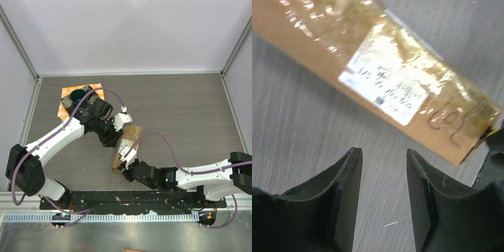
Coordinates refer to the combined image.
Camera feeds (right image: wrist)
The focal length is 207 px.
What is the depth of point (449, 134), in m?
0.20
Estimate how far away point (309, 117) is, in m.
0.25
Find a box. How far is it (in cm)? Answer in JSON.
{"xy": [377, 78], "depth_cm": 18.2}
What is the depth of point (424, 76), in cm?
18.9
